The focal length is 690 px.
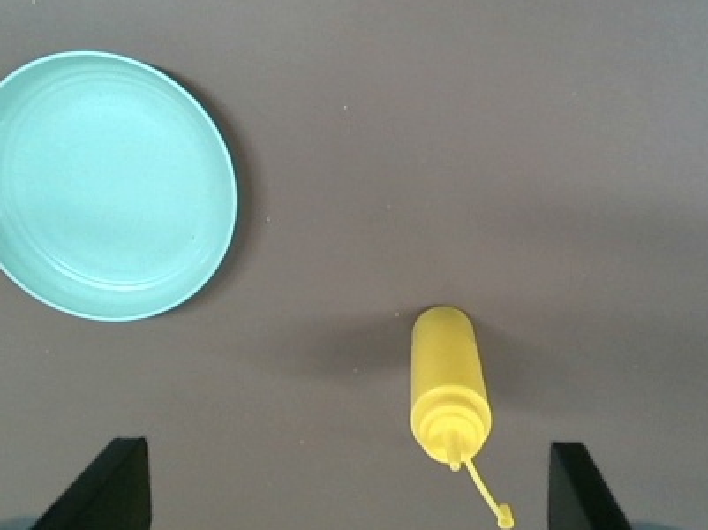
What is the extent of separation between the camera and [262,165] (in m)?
0.51

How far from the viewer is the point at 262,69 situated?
48.6 centimetres

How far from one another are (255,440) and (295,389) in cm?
5.9

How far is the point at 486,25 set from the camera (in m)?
0.46

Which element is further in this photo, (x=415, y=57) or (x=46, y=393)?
(x=46, y=393)

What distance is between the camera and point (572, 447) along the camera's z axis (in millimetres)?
140

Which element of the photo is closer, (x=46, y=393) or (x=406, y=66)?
(x=406, y=66)

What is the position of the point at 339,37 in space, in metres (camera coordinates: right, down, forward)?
(-0.010, -0.161, 0.474)

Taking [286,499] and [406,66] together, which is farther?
[286,499]

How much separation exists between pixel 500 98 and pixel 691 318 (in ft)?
0.75

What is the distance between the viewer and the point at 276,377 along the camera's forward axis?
56.3 cm

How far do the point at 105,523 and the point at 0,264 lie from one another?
0.44 metres

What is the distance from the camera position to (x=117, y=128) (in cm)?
50.2

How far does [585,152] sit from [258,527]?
41.4 centimetres

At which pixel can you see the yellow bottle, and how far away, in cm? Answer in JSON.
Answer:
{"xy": [445, 382], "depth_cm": 40.9}

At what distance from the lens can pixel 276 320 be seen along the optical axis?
0.55 meters

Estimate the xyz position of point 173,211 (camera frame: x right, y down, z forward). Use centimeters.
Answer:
(-13.4, -4.1, 51.9)

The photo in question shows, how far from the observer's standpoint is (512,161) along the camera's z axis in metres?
0.49
